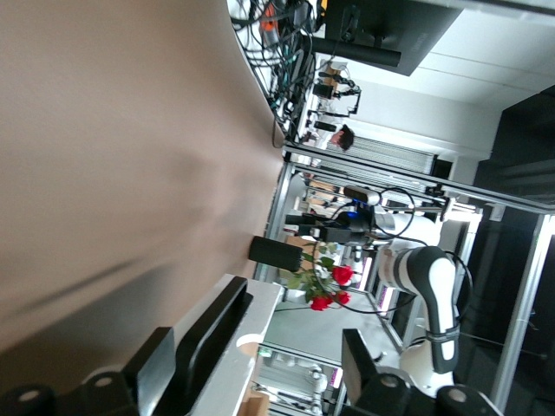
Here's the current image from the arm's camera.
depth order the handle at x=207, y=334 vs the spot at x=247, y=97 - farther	spot at x=247, y=97
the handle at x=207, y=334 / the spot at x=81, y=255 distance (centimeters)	15.8
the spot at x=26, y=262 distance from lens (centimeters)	25.5
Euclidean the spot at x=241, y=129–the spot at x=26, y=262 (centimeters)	56.4
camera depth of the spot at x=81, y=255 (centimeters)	31.7
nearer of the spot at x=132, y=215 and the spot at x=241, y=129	spot at x=132, y=215
